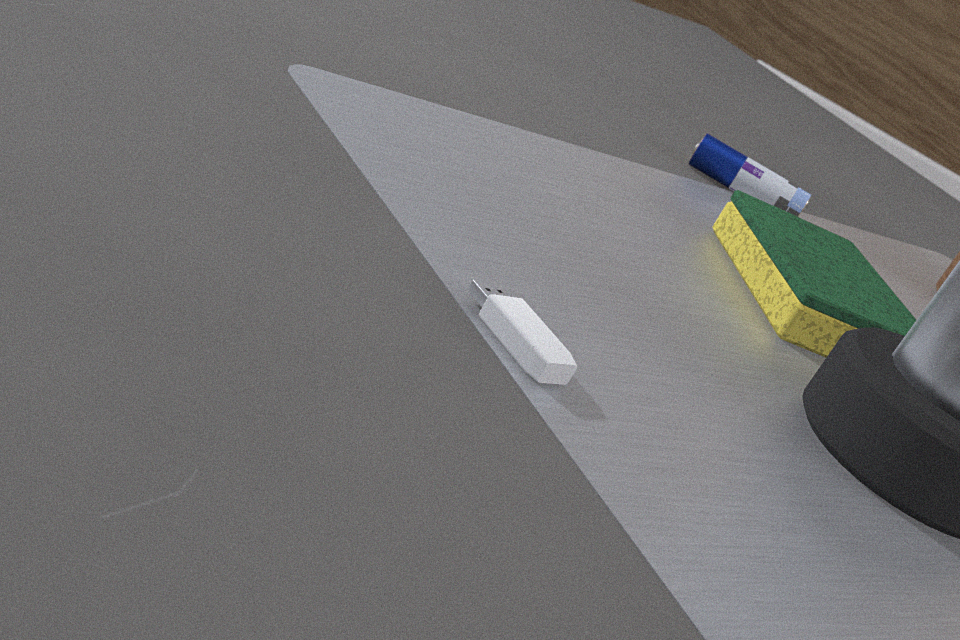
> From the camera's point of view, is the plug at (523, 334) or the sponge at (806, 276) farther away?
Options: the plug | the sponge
the sponge
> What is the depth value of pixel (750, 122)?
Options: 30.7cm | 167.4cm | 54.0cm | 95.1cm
95.1cm
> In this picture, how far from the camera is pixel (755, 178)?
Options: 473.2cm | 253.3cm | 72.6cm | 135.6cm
72.6cm
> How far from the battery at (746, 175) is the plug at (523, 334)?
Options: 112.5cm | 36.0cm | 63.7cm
36.0cm
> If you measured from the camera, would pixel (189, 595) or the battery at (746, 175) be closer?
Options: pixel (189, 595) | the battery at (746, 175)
pixel (189, 595)
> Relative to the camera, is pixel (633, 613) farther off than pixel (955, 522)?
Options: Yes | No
No
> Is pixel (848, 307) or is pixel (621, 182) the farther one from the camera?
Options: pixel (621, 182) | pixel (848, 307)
pixel (621, 182)
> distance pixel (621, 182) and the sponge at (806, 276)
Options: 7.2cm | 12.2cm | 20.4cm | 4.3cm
12.2cm
